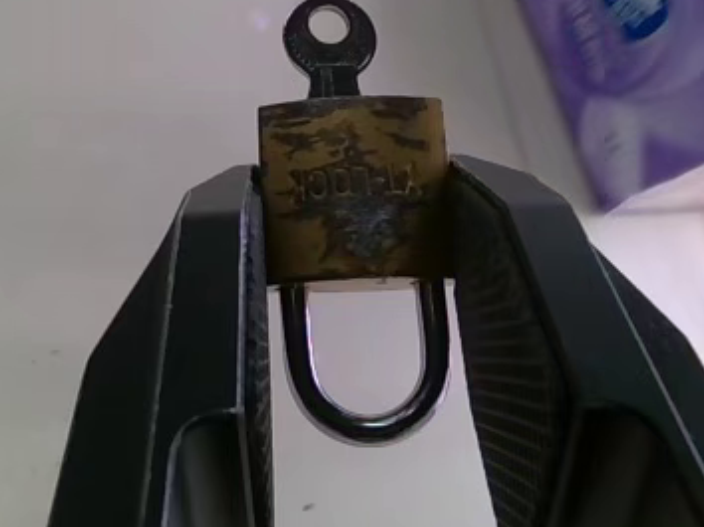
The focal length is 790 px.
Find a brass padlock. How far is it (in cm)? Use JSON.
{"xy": [354, 166], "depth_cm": 9.5}
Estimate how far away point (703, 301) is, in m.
0.251
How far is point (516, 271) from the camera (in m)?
0.071
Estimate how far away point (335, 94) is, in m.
0.105
